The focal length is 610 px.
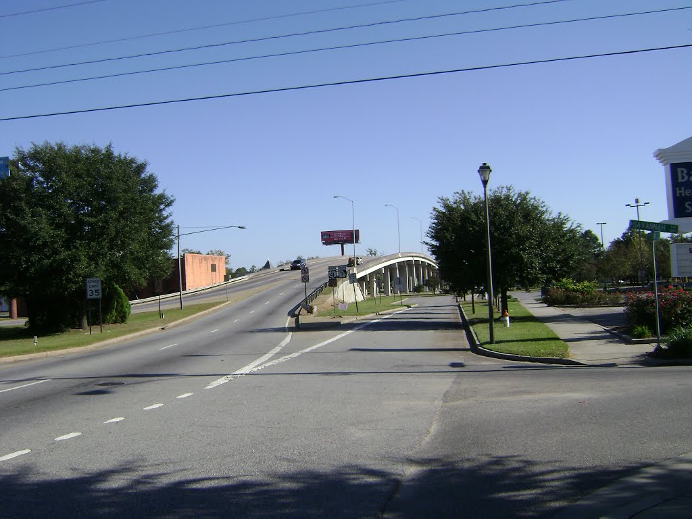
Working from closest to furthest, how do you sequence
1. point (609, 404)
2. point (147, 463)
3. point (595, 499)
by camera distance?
point (595, 499)
point (147, 463)
point (609, 404)

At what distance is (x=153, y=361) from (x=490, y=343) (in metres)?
10.6

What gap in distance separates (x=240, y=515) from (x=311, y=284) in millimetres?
65977

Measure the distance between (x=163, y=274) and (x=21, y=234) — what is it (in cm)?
1522

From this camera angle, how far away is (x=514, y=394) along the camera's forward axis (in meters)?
10.9

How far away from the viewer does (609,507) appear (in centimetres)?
516

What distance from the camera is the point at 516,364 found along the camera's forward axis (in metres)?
15.8

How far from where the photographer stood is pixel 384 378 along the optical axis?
13609 millimetres

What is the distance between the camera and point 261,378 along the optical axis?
14.0m

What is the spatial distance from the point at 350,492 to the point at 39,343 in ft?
87.3

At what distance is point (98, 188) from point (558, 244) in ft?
81.7

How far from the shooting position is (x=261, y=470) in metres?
6.54

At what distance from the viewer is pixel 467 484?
598cm

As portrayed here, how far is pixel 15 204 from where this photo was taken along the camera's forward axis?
3200cm

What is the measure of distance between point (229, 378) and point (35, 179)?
25.1 meters

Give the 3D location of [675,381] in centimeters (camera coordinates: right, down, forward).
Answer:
(605, 224, 1126)

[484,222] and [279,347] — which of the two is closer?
[279,347]

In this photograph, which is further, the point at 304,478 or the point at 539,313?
the point at 539,313

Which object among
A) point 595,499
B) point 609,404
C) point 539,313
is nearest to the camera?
point 595,499

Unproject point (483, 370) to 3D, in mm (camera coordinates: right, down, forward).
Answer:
(3283, 2653, 14625)

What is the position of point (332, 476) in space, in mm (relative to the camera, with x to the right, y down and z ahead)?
(-142, 2227, 6281)

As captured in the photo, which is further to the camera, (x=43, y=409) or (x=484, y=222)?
(x=484, y=222)

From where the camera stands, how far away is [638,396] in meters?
9.86
